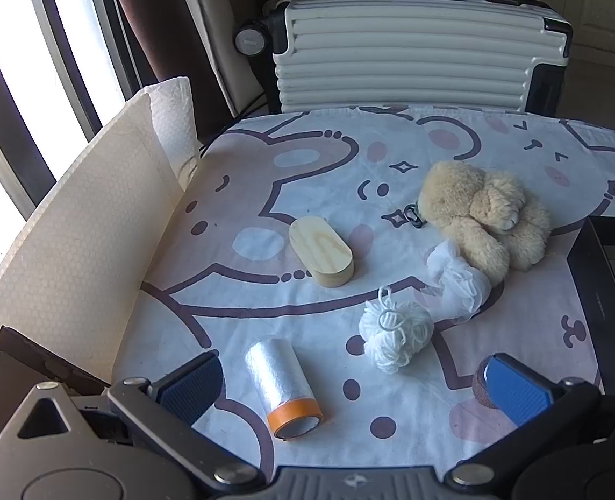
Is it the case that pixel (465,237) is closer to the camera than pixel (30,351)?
Nope
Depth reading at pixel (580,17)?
41 in
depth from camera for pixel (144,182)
20 in
